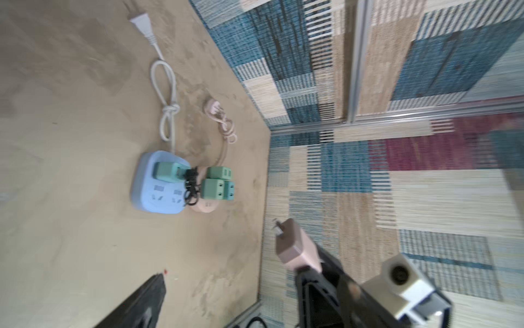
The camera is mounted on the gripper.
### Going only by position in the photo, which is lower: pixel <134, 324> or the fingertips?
pixel <134, 324>

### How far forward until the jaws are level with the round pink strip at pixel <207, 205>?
about 0.271 m

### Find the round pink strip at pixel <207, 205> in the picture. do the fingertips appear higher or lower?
lower

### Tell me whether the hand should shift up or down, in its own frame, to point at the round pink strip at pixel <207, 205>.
down

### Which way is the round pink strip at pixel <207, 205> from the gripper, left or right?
left

